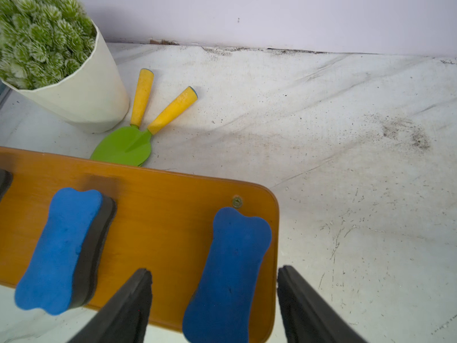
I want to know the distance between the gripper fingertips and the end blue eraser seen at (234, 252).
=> 0.9 inches.
